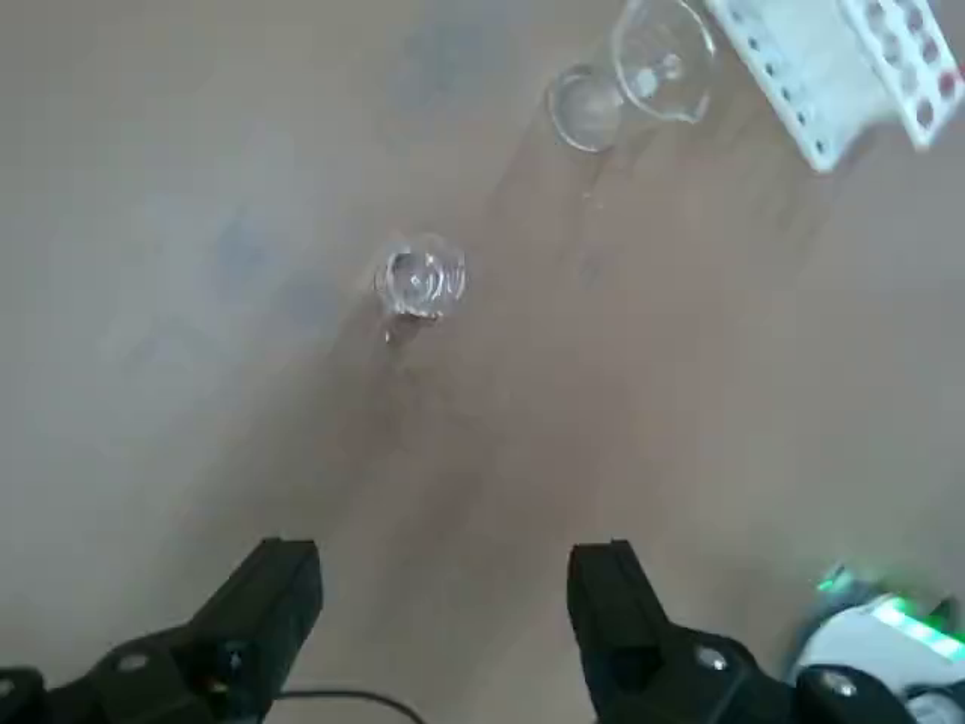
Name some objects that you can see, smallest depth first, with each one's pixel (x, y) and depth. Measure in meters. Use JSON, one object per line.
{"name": "clear glass beaker", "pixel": [421, 279], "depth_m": 0.416}
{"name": "clear glass beaker", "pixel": [658, 62], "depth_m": 0.474}
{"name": "white test tube rack", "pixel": [831, 71], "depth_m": 0.485}

